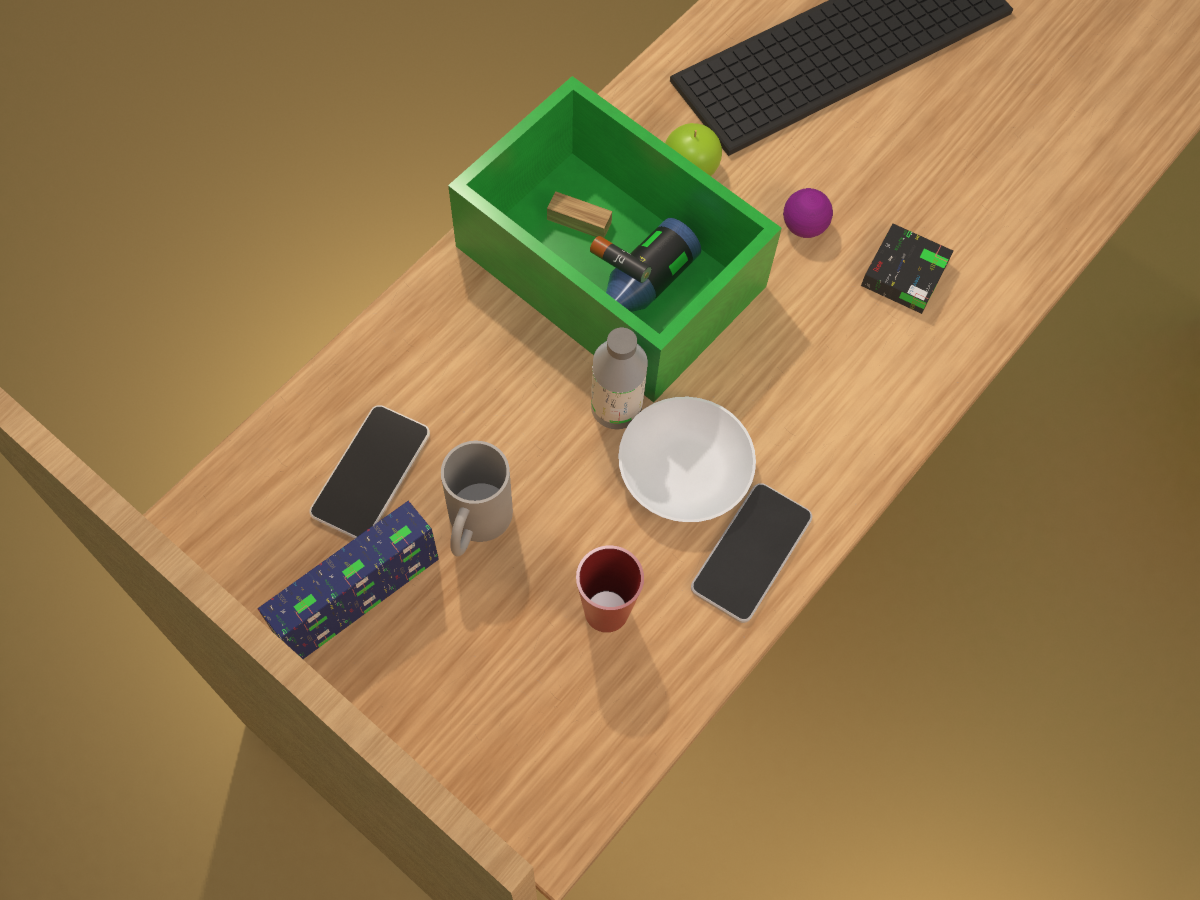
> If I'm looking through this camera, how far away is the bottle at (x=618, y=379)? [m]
About 1.40 metres from the camera.
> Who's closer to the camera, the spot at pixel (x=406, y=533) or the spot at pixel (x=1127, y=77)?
The spot at pixel (x=406, y=533) sits closer.
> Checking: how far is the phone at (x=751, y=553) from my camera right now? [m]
About 1.43 metres.
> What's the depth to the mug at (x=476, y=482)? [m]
1.46 metres.
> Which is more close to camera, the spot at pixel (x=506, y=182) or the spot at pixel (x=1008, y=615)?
The spot at pixel (x=506, y=182), I think.
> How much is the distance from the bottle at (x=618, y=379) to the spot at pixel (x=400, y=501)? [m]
Just about 0.27 metres.
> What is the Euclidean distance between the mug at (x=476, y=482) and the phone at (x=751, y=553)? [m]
It comes to 0.30 metres.
